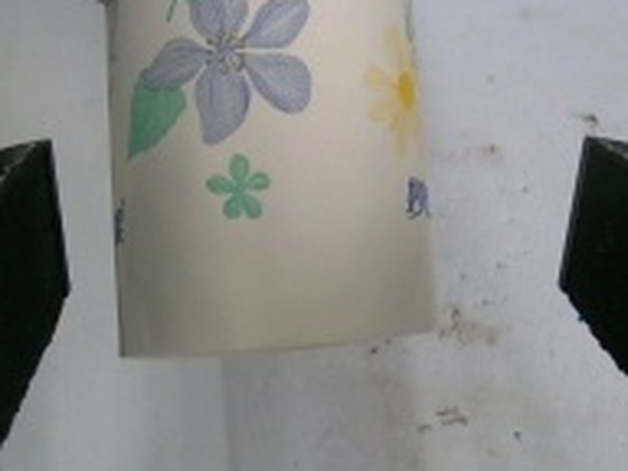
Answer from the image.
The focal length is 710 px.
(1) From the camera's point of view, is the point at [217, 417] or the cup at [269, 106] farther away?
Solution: The point at [217, 417]
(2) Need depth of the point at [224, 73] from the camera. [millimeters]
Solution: Roughly 92mm
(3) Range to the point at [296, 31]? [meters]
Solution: Roughly 0.093m
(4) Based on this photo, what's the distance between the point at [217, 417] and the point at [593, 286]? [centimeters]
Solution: Roughly 14.2cm
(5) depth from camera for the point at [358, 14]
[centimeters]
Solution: Roughly 10.4cm
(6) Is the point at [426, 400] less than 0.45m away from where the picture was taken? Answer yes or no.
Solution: Yes
